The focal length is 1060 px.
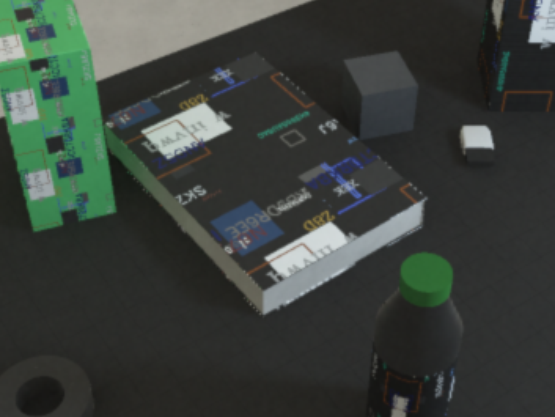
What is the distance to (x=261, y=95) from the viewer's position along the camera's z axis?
0.914 metres

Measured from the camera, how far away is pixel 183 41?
2.028 metres

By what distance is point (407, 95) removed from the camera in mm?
899

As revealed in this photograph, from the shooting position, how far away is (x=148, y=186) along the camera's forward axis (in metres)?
0.871

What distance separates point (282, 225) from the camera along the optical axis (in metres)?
0.805
